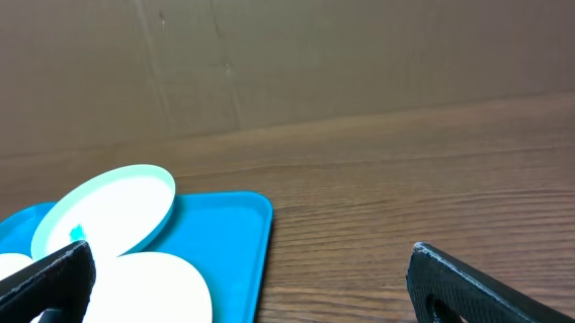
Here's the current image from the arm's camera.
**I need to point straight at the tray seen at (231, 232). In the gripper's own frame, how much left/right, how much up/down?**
left by 22 millimeters and down by 181 millimeters

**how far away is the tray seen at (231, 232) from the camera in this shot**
375 millimeters

